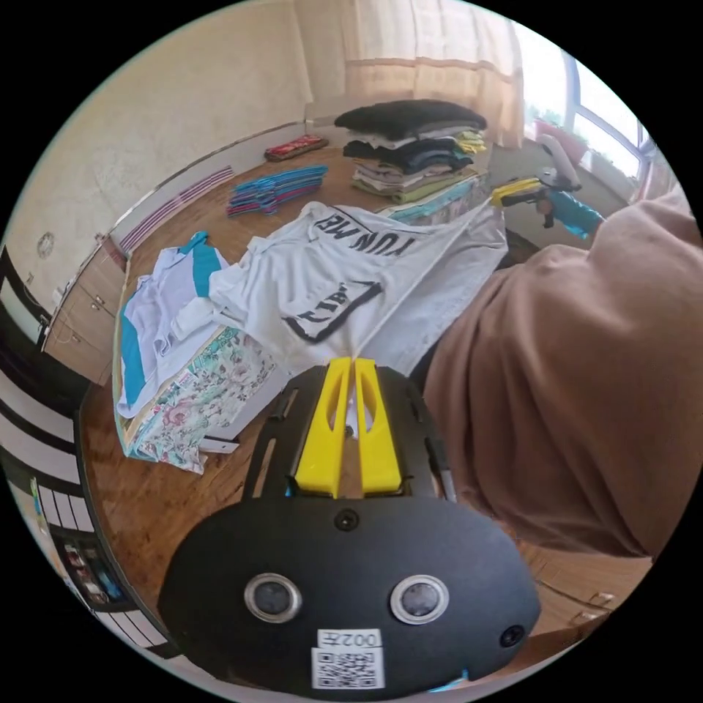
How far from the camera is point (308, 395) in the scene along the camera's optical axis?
9.1cm

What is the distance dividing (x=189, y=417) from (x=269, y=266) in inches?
17.83

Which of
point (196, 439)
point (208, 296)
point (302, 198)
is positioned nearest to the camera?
point (208, 296)

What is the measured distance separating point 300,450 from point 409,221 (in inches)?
31.39

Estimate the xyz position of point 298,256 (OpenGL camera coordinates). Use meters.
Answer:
(-0.137, 0.245, -0.462)

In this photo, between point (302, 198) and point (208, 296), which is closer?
point (208, 296)

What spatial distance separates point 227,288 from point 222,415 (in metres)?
0.375

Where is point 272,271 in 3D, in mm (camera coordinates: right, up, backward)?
(-200, 207, -454)

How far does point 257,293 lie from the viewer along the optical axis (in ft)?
1.388

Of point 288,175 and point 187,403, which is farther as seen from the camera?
point 288,175

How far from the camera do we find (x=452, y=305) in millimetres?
246

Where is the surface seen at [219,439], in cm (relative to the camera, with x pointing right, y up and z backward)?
(-51.8, -31.8, -65.4)

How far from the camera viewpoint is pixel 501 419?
0.462 feet

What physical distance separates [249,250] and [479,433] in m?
0.632

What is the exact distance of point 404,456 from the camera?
0.067 m

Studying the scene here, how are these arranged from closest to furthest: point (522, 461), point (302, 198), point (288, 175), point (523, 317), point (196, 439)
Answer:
point (522, 461) → point (523, 317) → point (196, 439) → point (288, 175) → point (302, 198)

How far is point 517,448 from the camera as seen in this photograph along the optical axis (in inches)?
4.76

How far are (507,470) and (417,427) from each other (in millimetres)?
128

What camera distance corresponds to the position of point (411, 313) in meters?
0.259

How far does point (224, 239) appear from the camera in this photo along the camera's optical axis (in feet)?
2.011

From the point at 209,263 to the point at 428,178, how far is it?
863mm

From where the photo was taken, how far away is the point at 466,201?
2.859 feet

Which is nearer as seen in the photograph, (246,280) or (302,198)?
(246,280)
